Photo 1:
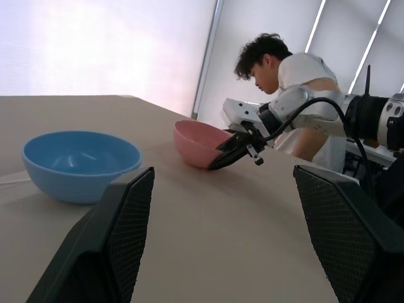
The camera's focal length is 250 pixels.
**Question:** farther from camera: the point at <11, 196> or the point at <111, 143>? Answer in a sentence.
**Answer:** Of the point at <11, 196> and the point at <111, 143>, the one farther from the camera is the point at <111, 143>.

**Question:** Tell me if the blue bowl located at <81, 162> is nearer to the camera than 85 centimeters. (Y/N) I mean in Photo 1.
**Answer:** Y

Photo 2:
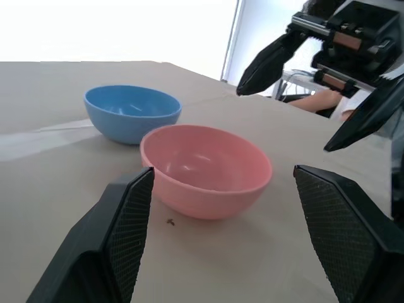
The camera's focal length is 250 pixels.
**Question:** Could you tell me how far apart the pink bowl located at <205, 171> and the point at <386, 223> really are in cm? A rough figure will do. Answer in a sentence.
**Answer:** From the pink bowl located at <205, 171> to the point at <386, 223> it is 25 centimeters.

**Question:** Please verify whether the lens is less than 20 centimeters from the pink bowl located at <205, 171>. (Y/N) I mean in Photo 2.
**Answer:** N

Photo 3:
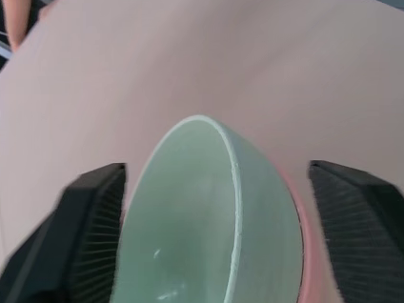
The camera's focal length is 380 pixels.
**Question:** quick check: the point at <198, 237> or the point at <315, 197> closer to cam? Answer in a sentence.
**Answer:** Checking the point at <198, 237> against the point at <315, 197>, the one with less depth is the point at <315, 197>.

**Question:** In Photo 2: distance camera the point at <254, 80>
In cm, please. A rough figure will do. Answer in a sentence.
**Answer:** The depth at the point at <254, 80> is 21 centimeters.

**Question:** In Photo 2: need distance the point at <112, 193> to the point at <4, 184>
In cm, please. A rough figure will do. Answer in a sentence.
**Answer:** The estimated distance from the point at <4, 184> to the point at <112, 193> is 24 centimeters.

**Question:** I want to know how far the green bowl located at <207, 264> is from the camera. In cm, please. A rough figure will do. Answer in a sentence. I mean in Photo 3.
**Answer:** The green bowl located at <207, 264> sits 23 centimeters from the camera.

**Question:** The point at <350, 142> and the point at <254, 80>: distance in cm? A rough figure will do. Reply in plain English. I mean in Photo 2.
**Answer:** Straight-line distance, the point at <350, 142> to the point at <254, 80>: 9 centimeters.

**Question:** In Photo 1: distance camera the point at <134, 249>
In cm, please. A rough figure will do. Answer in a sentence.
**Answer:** In camera coordinates, the point at <134, 249> has a depth of 8 centimeters.

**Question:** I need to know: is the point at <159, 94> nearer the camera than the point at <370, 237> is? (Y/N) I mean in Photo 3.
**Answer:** N

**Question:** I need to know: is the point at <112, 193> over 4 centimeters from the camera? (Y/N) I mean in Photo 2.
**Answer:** Y

